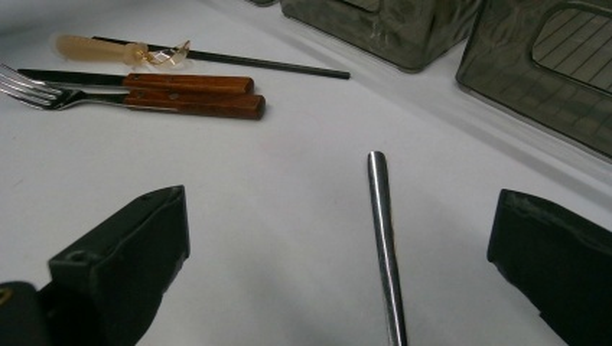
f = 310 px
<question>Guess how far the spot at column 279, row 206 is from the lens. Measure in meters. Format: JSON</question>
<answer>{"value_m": 0.156}</answer>
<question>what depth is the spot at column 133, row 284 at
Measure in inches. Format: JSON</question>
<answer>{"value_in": 2.4}</answer>
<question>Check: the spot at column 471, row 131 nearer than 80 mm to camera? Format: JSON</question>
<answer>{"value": false}</answer>
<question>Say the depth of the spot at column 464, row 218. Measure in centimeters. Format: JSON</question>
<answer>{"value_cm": 14.3}</answer>
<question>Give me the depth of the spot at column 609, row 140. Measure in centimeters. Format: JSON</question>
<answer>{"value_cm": 15.7}</answer>
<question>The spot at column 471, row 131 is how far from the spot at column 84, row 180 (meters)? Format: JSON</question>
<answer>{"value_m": 0.222}</answer>
